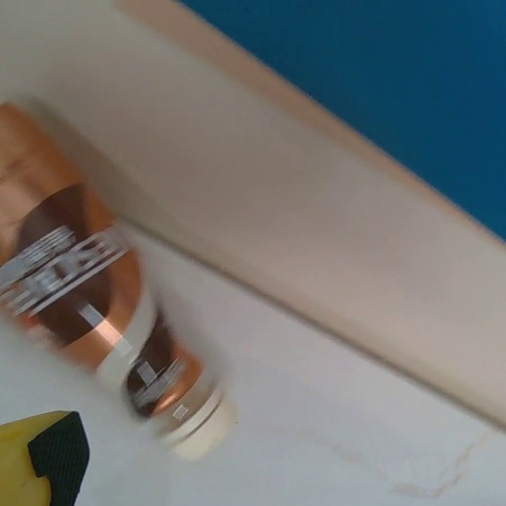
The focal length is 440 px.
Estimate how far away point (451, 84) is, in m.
0.134
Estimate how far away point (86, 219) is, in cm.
16.8
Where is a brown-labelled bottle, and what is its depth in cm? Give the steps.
Location: (82, 287)
Opposite edges: (21, 325), (124, 237)
Span in pixels = √((124 - 21)² + (325 - 237)²) = 135 px
True span ≈ 5.0 cm
Depth = focal length × true span / span in pixels = 440 × 5.0 / 135 = 16.3 cm
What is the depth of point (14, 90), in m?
0.189
